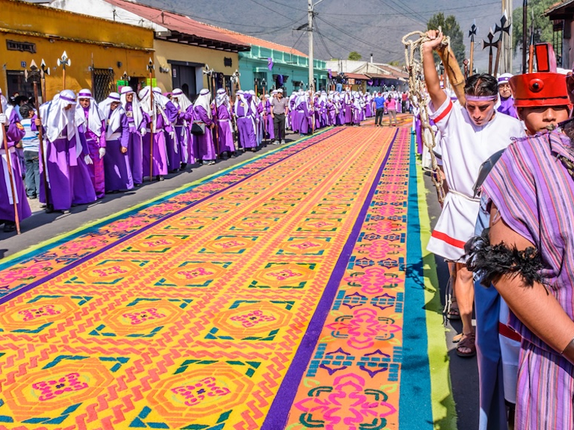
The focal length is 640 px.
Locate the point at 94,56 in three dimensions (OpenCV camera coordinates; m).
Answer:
(-5.46, -4.51, 18.05)

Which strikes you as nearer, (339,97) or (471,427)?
(471,427)

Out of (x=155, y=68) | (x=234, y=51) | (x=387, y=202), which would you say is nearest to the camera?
(x=387, y=202)

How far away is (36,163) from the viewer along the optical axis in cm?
1042

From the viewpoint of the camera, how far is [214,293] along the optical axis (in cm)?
517

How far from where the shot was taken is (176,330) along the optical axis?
4403mm

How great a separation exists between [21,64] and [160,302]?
12030mm

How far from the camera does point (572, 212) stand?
1594mm

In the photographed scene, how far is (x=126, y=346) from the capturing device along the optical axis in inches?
163

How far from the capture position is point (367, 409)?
3.25 metres

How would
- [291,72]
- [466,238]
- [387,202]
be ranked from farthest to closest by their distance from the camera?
[291,72] > [387,202] > [466,238]

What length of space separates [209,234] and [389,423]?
444 cm

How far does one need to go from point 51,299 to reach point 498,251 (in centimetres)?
424

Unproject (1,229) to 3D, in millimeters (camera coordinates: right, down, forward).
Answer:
(-3688, 188, 8201)

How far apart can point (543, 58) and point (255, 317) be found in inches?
110

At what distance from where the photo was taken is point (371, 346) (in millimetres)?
4030

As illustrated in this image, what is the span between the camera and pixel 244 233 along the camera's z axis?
7283 mm

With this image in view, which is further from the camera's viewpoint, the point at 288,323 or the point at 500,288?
the point at 288,323

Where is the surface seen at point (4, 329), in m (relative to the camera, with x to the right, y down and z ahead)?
(-2.01, 0.81, 4.51)

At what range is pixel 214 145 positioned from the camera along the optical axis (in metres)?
15.5

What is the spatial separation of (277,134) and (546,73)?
18094mm

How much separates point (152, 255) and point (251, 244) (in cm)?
104

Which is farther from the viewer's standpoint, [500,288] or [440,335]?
[440,335]
